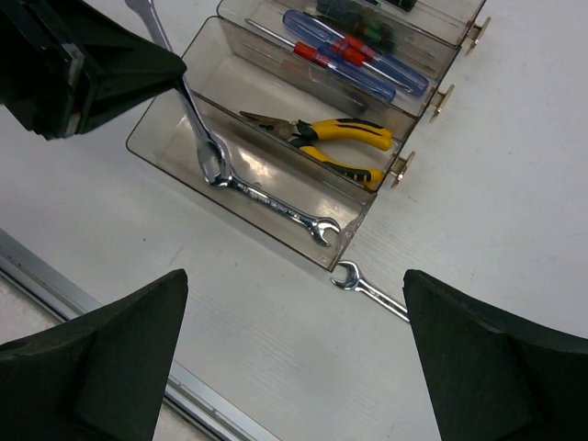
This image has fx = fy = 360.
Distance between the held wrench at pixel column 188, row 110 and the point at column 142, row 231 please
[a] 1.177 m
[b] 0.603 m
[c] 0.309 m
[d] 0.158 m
[d]
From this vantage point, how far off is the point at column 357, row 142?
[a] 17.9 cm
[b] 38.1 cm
[b]
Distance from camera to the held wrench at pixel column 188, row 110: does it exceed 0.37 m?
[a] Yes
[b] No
[b]
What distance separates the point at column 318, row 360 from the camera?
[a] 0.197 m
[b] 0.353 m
[b]
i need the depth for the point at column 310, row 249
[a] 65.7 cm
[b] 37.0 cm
[b]
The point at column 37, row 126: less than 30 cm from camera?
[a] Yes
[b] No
[a]
